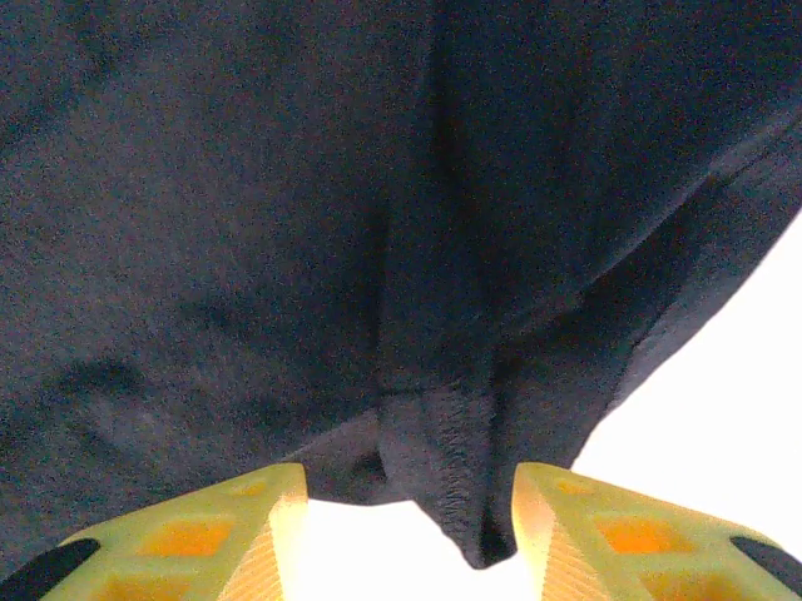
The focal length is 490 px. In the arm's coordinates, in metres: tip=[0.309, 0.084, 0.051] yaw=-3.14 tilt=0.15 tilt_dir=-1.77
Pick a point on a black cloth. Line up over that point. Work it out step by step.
Black cloth: at (374, 243)
Spot straight below the gripper: (406, 417)
Error right in the picture ≈ -0.007 m
Error up in the picture ≈ 0.040 m
Picture right, in the arm's axes = (cos(yaw), sin(yaw)) = (cos(-3.14), sin(-3.14)) = (-1.000, -0.002)
Picture up, in the arm's axes = (-sin(yaw), cos(yaw)) = (0.002, -1.000)
Move = error right × picture right + error up × picture up = -0.007 × (-1.000, -0.002) + 0.040 × (0.002, -1.000) = (0.007, -0.040) m
Goal = tip + move = (0.309, 0.084) + (0.007, -0.040) = (0.316, 0.044) m
Length of the move = √(0.007² + (-0.040)²) = 0.041 m
Lined up before the move (within 0.02 m)? 0.041 ≥ 0.02, so no
